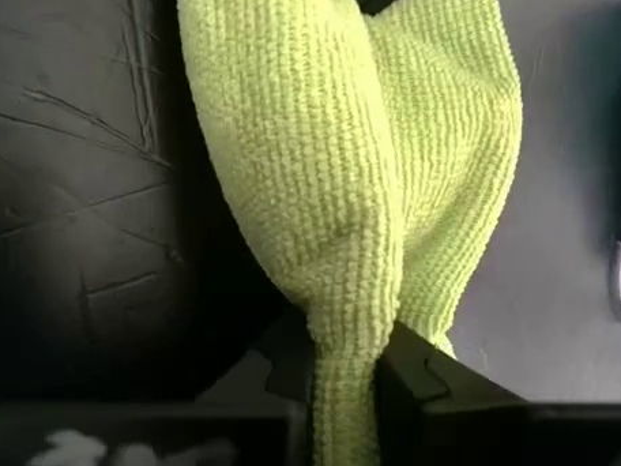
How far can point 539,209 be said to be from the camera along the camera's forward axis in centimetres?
17.7

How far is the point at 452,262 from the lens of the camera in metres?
0.10

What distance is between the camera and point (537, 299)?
184mm

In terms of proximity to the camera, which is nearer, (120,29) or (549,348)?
(120,29)

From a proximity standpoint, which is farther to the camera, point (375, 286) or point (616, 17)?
point (616, 17)

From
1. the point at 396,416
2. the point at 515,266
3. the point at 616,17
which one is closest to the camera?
the point at 396,416

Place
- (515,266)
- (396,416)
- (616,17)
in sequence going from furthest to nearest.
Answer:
(616,17) → (515,266) → (396,416)

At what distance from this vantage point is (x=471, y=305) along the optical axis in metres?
0.15

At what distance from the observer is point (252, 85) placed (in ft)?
0.25

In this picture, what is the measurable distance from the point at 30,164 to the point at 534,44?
16.7 cm

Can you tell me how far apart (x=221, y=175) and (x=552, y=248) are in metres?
0.16

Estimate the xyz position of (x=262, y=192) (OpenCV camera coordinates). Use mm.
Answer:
(-9, -7, 79)

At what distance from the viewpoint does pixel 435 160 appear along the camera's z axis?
0.10m

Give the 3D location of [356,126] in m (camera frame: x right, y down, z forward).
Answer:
(0.008, -0.019, 0.078)

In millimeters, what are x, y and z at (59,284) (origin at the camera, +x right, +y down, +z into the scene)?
(-43, 9, 73)

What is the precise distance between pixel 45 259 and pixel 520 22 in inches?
6.45

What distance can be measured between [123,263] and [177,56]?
0.134 feet

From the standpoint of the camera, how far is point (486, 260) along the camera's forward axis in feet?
0.51

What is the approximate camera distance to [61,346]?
0.07 metres

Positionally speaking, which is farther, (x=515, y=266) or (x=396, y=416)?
(x=515, y=266)

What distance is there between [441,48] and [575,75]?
11.7 centimetres

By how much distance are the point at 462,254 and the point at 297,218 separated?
4.1 cm

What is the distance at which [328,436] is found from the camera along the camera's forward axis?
7.2 cm
